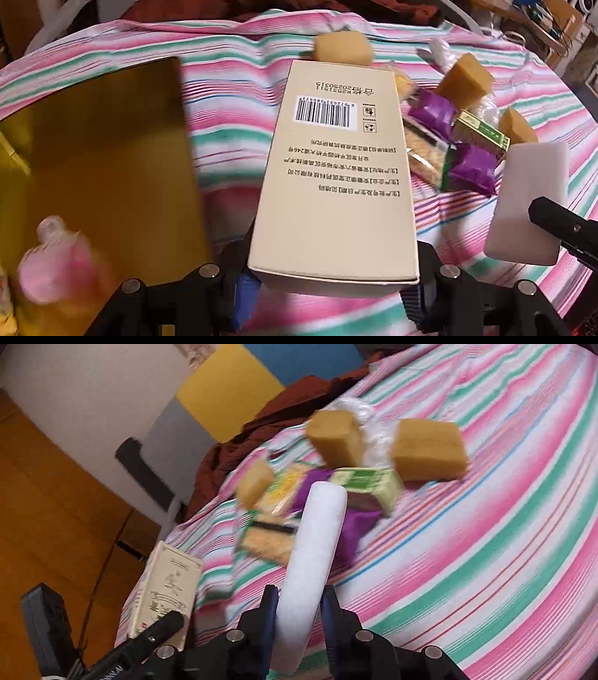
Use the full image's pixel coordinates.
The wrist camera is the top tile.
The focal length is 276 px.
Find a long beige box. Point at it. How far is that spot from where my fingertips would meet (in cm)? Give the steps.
Where the fingertips would meet: pixel (328, 216), depth ~ 13.1 cm
Long beige box: pixel (335, 168), depth ~ 9.8 cm
Forward = object depth - fingertip depth = 9.8 - 13.1 = -3.3 cm
Right of the fingertips ~ 0.3 cm
Down from the fingertips ~ -2.6 cm
Distance = sqrt(forward**2 + right**2 + down**2) = sqrt((-3.3)**2 + 0.3**2 + (-2.6)**2) = 4.2 cm
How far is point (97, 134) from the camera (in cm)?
20.5
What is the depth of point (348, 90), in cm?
12.2
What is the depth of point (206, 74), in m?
0.284
